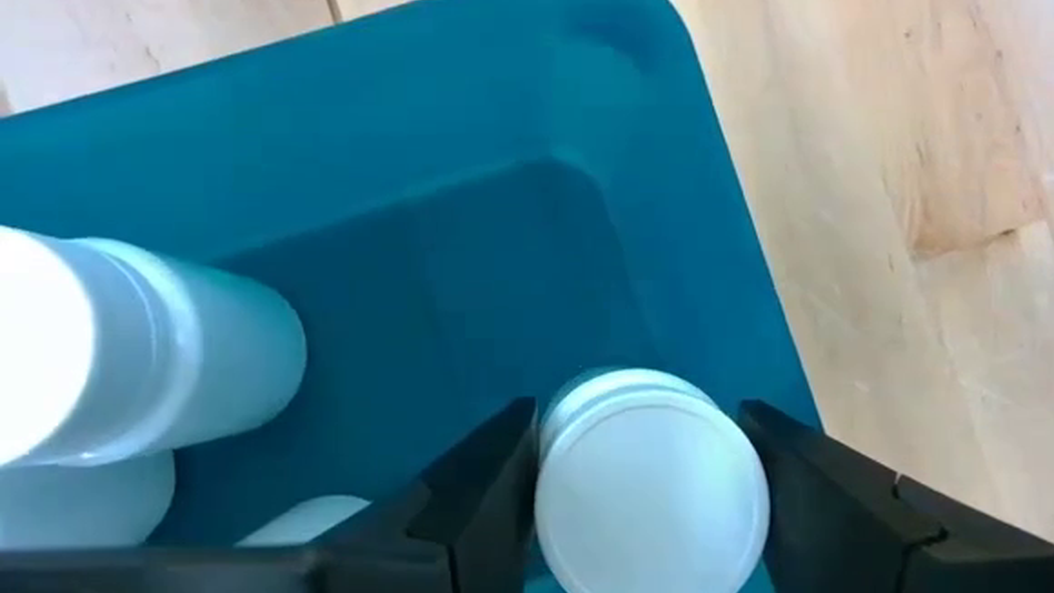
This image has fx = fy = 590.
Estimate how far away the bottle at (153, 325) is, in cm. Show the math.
Physical size ≈ 3.4 cm
Endpoints: (153, 255), (153, 452)
Size in the image = 452 - 255 = 197 px
Distance from the camera = focal length · physical size / size in the image = 590 · 3.4 / 197 = 10.2 cm
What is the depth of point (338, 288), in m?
0.159
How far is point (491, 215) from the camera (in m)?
0.164
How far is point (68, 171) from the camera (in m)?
0.132
